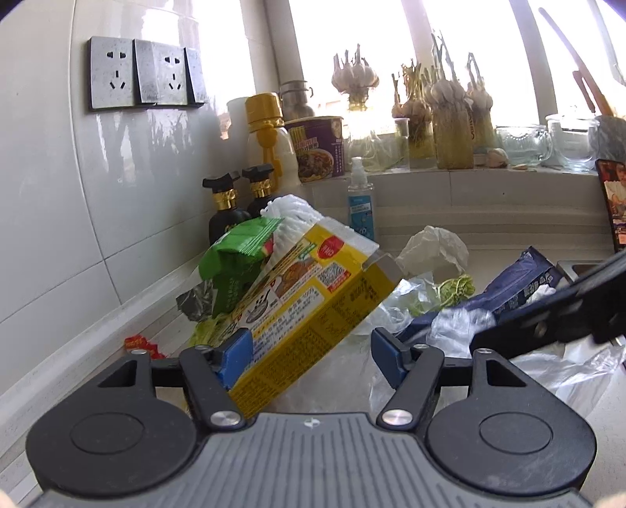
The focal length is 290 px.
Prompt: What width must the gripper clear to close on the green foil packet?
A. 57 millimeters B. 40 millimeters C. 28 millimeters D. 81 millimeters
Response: B

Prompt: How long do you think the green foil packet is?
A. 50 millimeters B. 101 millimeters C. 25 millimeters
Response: B

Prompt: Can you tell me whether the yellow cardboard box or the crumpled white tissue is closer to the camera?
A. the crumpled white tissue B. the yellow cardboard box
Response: B

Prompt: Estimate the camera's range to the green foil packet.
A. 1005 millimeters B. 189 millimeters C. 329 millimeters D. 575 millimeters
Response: B

